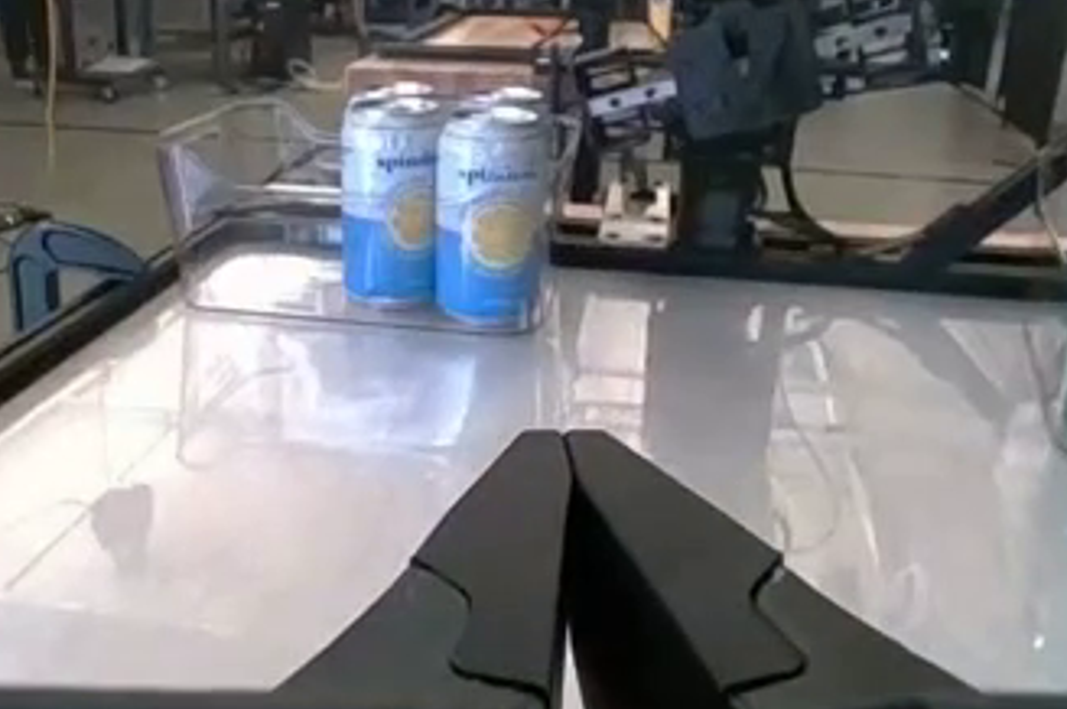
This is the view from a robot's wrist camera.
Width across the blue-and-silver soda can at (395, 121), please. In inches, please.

2.3 in.

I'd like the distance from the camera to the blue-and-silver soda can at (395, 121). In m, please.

0.630 m.

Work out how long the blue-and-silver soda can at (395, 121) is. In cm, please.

12.7 cm.

